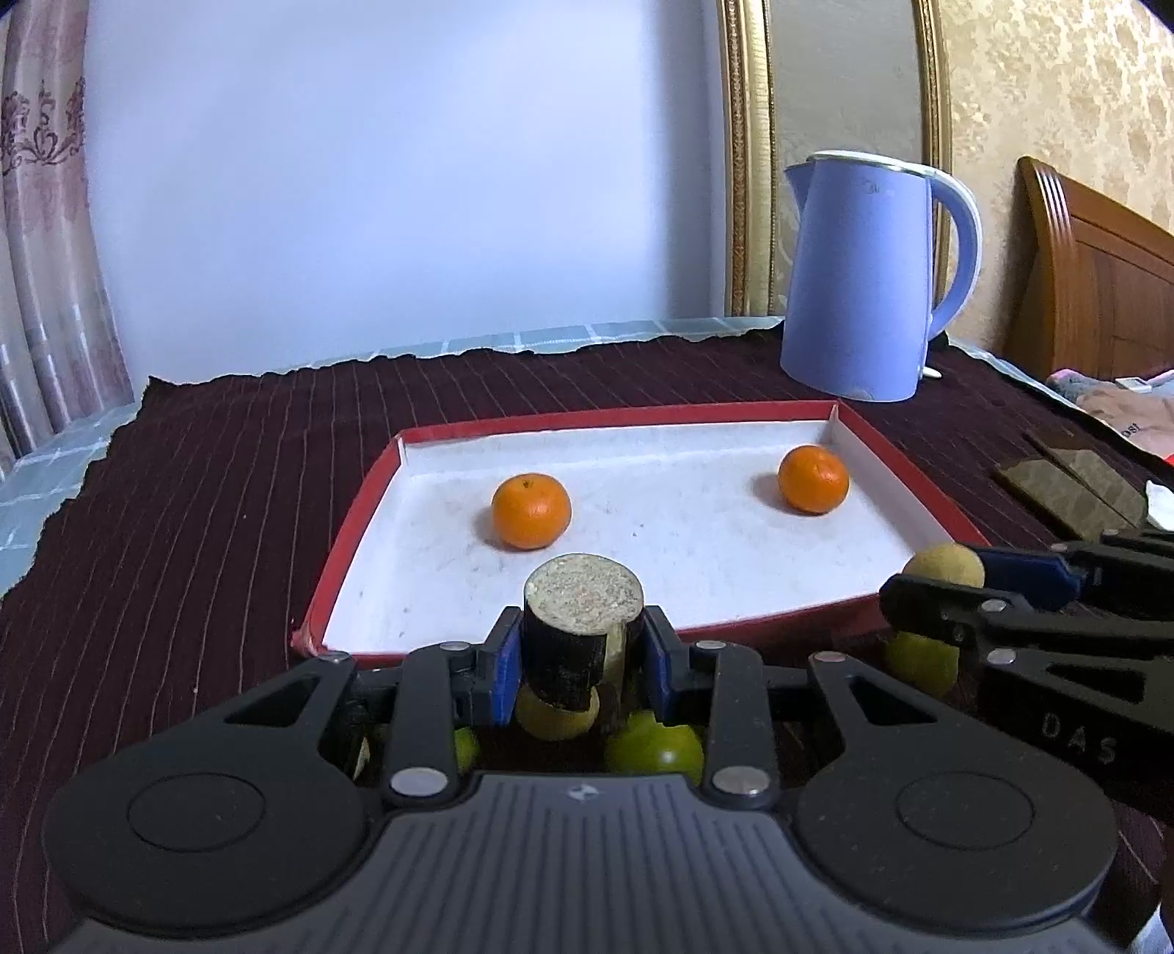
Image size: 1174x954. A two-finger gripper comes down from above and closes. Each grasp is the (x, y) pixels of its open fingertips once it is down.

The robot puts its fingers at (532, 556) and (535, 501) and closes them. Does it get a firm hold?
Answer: Yes

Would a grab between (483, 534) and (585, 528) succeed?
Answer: Yes

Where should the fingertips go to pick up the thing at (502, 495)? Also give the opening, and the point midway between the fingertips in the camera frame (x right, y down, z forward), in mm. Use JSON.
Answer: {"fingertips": [[462, 538], [604, 514]], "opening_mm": 80, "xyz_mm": [-27, 20, 301]}

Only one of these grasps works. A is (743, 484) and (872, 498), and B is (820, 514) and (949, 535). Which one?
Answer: A

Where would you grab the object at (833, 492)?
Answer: [[752, 491], [865, 500]]

